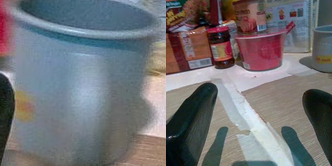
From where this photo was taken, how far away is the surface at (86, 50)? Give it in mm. 150 mm.
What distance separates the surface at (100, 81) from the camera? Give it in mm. 147 mm.
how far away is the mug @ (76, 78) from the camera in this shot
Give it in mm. 150 mm.
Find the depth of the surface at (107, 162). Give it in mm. 189 mm.
